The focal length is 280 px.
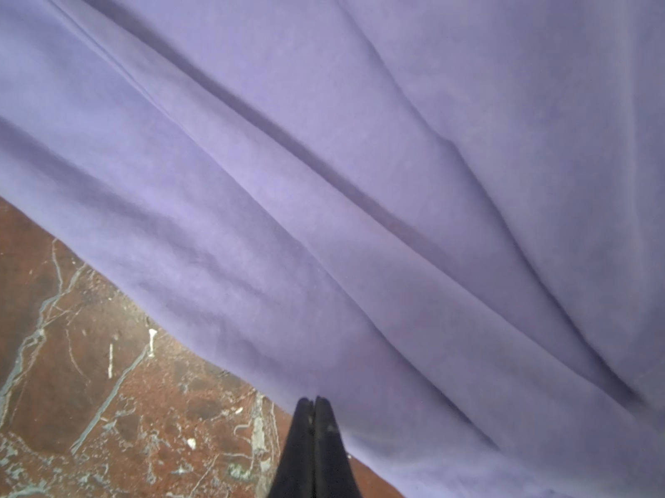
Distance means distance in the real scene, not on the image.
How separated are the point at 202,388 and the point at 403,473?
0.092m

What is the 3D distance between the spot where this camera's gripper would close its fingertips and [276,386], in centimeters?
2.4

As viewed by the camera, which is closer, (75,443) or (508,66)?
(508,66)

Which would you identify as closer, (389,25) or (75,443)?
(389,25)

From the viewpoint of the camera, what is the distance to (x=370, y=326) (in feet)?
0.372

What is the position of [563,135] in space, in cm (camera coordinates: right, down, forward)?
(7.7, -3.6, 10.1)

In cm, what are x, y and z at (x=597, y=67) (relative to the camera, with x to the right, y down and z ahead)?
(8.4, -5.5, 9.8)

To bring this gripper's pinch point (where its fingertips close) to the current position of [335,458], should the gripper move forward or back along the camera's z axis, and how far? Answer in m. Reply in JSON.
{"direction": "back", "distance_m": 0.027}

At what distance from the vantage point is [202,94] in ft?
0.300

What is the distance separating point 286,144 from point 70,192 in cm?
8.3

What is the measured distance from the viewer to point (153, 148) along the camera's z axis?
0.322 feet

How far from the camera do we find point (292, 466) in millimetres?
64

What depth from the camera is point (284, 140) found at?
4.00 inches

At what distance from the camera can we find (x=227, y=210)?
0.337 feet

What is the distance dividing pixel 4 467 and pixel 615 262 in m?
0.276

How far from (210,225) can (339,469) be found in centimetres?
8.3

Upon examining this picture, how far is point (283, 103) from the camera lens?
100 mm

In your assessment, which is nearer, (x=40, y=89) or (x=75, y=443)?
(x=40, y=89)

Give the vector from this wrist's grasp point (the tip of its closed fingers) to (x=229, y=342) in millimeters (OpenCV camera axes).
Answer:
(-33, -16, 16)

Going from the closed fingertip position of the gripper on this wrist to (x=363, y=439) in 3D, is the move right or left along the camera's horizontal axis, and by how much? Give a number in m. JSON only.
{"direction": "right", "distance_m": 0.021}

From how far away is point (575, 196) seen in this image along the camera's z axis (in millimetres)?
104

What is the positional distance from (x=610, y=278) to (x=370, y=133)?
0.322ft

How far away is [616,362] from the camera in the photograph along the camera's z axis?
0.371 ft

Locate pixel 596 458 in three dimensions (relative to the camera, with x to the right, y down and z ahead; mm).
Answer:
(98, 73, 113)

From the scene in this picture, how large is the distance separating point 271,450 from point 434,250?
0.358 ft
